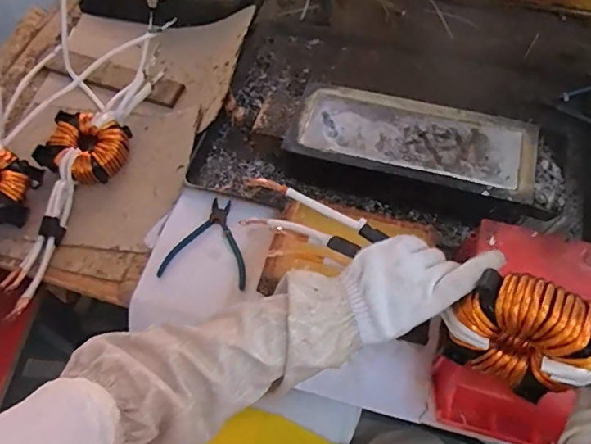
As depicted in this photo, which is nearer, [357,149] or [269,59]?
[357,149]

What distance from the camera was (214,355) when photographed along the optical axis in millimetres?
398

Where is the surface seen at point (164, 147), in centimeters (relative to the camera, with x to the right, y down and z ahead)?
(-21.9, -12.4, 83.2)

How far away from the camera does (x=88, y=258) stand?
743 millimetres

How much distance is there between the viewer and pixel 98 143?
79.2 centimetres

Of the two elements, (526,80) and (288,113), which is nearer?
(288,113)

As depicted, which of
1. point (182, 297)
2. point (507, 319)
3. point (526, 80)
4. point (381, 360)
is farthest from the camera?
point (526, 80)

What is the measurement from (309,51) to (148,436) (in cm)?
74.2

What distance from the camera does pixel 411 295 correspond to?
423mm

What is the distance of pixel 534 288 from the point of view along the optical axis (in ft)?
1.312

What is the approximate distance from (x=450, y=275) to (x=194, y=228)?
0.417 metres

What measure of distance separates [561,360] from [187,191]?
1.792 ft

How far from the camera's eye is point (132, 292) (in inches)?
27.48

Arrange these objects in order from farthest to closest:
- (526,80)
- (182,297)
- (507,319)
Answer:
(526,80) → (182,297) → (507,319)

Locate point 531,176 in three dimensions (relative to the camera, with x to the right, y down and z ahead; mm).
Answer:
(314, -60, 659)

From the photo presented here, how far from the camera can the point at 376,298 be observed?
1.396ft

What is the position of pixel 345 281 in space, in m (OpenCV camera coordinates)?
(0.045, 0.053, 0.444)

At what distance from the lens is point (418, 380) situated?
1.993ft

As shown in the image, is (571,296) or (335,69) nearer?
(571,296)

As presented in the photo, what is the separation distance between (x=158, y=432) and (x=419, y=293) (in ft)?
0.791

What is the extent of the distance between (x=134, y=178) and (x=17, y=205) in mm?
177

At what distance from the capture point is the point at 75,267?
0.737 m

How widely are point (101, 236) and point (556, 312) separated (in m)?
0.630
